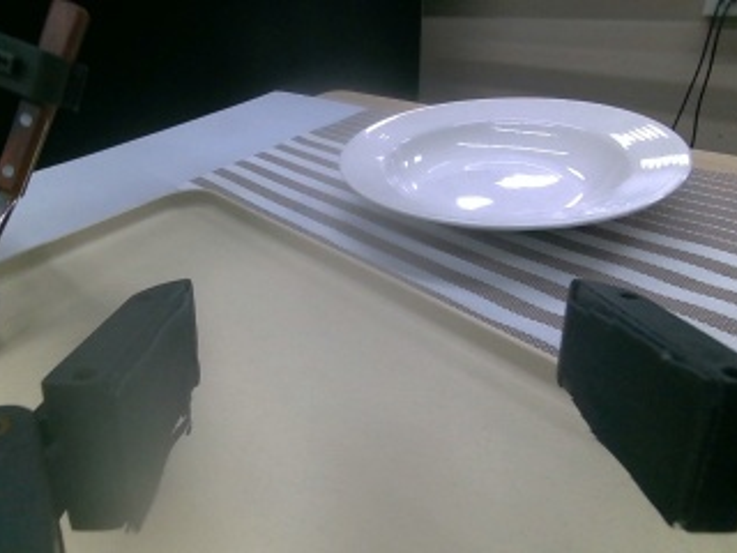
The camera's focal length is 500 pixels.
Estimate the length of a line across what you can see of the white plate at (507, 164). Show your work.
Actual size ≈ 20.1 cm
Edge pixels: (342, 163), (689, 163)
Apparent size = 689 − 342 = 347 px
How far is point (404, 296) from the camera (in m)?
0.248
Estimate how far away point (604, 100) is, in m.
1.316
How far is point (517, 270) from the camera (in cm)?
26.9
